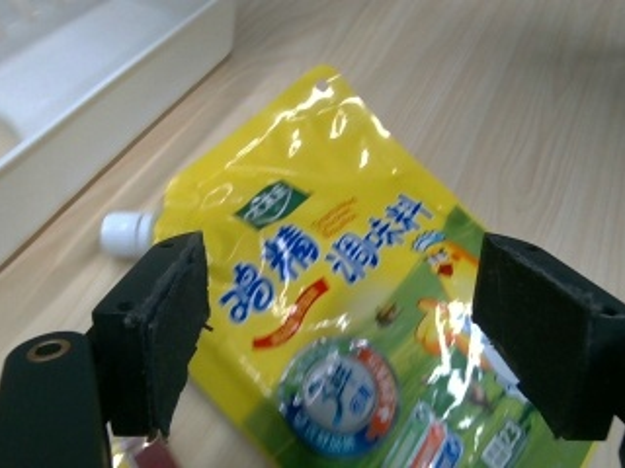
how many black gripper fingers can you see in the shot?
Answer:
There are two black gripper fingers in view.
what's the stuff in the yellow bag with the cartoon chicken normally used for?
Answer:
seasoning food
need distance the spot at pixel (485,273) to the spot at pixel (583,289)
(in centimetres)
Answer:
2.7 centimetres
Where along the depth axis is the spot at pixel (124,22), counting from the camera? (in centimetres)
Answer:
28.0 centimetres
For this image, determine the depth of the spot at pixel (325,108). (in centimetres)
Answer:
22.0 centimetres
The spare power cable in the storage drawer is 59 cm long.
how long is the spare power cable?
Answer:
The spare power cable is 59 cm long.
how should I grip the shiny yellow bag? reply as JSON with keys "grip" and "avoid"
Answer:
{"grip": "pinch the flexible body gently and lift slowly", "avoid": "squeezing hard or pulling on the cap"}
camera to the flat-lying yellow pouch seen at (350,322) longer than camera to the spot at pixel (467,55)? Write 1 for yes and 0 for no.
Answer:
0
